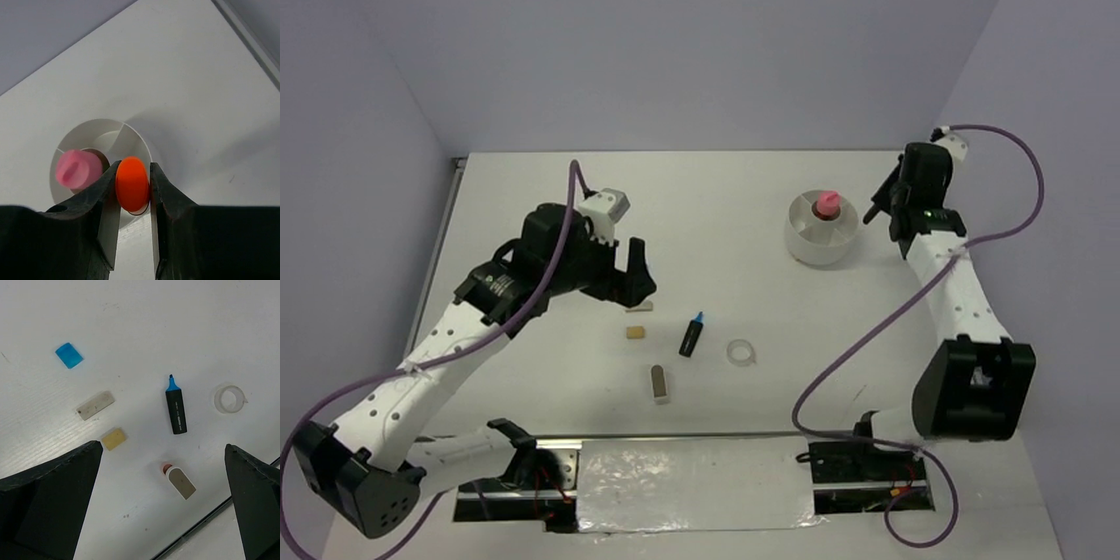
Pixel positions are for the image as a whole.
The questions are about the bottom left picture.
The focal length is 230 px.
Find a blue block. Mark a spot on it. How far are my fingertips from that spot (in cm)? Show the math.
Where the fingertips would meet: at (161, 447), depth ≈ 14.9 cm
Blue block: at (69, 355), depth ≈ 34.4 cm
Ahead = object depth - fingertip depth = 34.4 - 14.9 = 19.5 cm
Right of the fingertips ≈ -14.7 cm
Down from the fingertips ≈ -11.7 cm
Straight-line distance = √(ahead² + right² + down²) = √(19.5² + (-14.7)² + (-11.7)²) = 27.1 cm
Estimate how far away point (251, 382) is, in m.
0.436
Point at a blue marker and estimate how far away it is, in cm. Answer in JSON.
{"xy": [176, 405], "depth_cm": 37.8}
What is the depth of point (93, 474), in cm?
13.8
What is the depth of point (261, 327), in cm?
44.7
